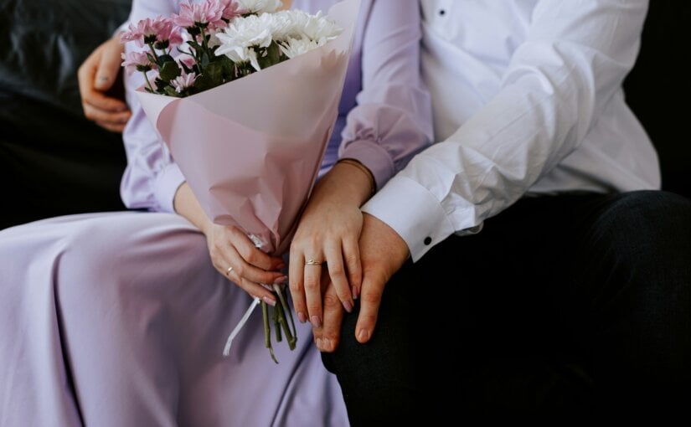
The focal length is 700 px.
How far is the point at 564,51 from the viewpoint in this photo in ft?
3.43

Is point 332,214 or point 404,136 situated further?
point 404,136

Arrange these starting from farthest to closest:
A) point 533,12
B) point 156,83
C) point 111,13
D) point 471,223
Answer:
point 111,13, point 533,12, point 471,223, point 156,83

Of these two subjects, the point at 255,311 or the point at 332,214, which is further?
the point at 255,311

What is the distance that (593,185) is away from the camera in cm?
120

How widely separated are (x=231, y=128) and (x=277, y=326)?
313mm

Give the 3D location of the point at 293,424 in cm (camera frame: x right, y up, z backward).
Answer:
(-7, -29, -98)

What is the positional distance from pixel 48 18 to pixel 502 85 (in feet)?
3.34

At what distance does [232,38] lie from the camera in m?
0.70

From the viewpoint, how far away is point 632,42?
112 centimetres

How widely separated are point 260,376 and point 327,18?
20.0 inches

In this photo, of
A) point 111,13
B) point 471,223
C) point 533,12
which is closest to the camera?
point 471,223

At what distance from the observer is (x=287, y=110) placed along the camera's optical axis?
762 mm

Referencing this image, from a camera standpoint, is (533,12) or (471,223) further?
(533,12)

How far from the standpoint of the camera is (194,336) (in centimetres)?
98

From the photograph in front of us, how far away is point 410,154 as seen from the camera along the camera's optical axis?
109 centimetres

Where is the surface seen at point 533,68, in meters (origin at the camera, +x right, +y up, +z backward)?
(0.28, 0.21, -1.03)

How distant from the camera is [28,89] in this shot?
1.47 meters

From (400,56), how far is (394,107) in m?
0.12

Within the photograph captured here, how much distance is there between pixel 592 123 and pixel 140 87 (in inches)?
26.5

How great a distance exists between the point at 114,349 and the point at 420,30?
0.75 m

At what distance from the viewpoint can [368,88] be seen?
115cm

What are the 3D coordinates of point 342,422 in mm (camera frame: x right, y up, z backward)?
(-4, -295, -989)
